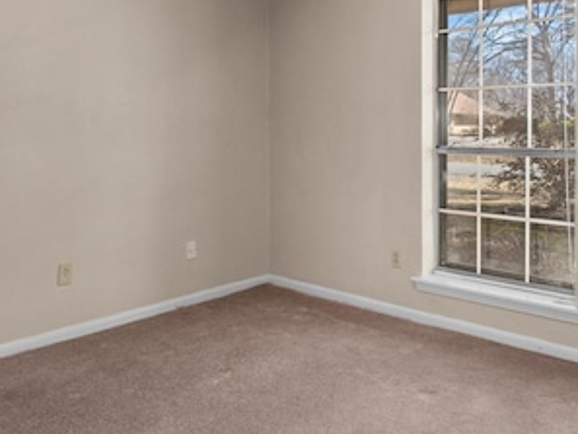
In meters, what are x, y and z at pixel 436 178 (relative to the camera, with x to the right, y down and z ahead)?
(0.93, -0.25, 3.73)

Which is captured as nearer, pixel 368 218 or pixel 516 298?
pixel 516 298

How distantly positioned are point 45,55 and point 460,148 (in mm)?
2424

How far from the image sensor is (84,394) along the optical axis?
2.97m

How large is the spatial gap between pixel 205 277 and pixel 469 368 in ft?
6.42

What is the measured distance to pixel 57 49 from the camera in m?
3.47

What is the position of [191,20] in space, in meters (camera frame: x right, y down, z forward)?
(-0.64, -1.32, 4.02)

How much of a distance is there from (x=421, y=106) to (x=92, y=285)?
222 centimetres

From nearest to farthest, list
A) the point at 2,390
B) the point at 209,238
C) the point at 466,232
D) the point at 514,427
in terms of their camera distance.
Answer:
the point at 514,427 → the point at 2,390 → the point at 466,232 → the point at 209,238

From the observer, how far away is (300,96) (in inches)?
170

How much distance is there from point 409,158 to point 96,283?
2007 mm

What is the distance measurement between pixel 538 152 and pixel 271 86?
82.4 inches

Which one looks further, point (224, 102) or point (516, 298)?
point (224, 102)

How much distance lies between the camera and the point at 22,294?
11.5 feet

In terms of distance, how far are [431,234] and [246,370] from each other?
1.39 meters

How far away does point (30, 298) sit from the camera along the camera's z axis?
11.6ft

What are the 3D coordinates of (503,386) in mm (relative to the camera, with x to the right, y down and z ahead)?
(999, 773, 2867)

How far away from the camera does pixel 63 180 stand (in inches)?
141

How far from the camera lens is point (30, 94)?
3.40 m

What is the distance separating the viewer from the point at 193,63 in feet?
13.4

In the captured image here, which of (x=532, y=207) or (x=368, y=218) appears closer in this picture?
(x=532, y=207)

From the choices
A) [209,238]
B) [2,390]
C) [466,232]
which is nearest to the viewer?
[2,390]

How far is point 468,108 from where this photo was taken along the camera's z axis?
356cm
